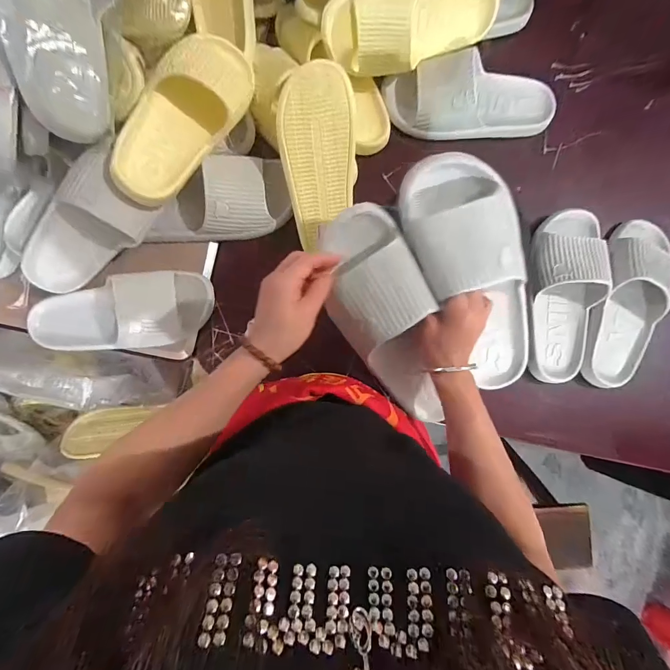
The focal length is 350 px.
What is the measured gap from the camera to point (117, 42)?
1.332ft

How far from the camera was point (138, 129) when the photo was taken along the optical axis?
16.60 inches

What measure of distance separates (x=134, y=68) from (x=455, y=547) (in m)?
0.635

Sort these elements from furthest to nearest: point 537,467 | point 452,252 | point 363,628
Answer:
point 537,467, point 452,252, point 363,628

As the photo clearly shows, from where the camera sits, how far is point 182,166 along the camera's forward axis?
459mm

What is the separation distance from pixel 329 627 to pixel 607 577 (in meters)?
1.646

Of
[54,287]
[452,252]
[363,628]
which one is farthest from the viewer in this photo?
[54,287]

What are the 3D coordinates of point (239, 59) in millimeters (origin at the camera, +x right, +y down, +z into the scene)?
(-132, -381, 485)

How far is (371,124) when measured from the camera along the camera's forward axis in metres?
0.543

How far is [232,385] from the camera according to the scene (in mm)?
321

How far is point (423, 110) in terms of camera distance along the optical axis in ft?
1.752

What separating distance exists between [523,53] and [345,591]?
0.792m

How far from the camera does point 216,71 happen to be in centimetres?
43.6

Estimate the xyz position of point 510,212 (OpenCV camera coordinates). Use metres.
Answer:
(0.188, -0.131, 0.374)

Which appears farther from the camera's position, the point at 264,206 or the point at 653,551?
the point at 653,551

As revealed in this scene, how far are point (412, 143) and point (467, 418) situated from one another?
457mm

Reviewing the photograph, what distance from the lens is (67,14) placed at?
0.349m

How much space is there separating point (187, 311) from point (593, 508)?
152.6 centimetres

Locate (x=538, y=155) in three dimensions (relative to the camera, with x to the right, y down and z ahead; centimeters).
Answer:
(34.0, -30.0, 58.6)

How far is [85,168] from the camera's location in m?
0.419

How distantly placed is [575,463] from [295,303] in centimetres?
140.6

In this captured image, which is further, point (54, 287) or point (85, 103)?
point (54, 287)
